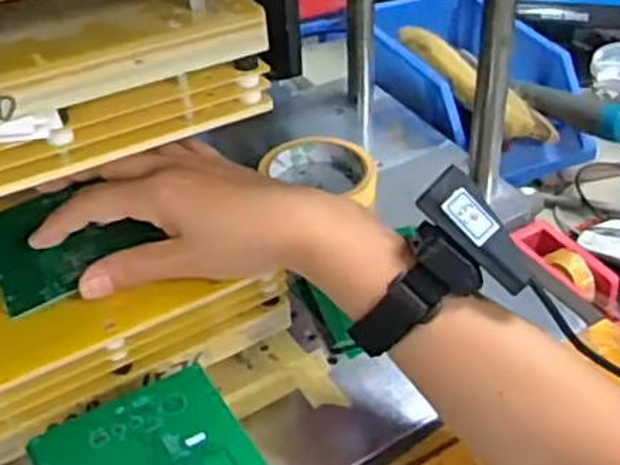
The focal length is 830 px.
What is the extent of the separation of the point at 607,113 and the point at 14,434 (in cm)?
53.1

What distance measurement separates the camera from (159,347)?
46.8cm

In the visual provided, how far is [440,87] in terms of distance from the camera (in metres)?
0.74

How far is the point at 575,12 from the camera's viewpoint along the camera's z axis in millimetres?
931

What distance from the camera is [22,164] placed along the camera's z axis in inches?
14.69

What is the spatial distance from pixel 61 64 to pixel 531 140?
47.8cm

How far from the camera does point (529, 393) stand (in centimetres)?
39.3

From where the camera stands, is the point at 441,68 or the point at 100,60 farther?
the point at 441,68

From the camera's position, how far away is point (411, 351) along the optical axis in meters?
0.42

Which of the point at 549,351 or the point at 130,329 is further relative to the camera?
the point at 130,329

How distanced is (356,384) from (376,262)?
12.8 centimetres

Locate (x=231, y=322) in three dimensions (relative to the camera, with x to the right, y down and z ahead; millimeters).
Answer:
(-43, 50, 486)

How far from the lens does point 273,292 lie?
49.3cm

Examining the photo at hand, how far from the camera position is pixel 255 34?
38.9 cm

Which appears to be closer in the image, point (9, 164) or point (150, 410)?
point (9, 164)

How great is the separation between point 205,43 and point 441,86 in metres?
0.40

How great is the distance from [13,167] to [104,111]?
0.143 feet

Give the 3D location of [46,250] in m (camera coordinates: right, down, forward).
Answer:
(-0.139, 0.009, 0.472)

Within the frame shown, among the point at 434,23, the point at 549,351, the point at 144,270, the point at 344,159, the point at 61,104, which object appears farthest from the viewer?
the point at 434,23

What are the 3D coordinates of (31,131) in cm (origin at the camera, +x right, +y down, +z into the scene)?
(-11.0, -4.1, 35.6)

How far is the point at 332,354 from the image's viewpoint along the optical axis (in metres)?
0.54

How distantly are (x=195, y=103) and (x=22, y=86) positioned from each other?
0.257 ft

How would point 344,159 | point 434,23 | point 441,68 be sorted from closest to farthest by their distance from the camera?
point 344,159, point 441,68, point 434,23
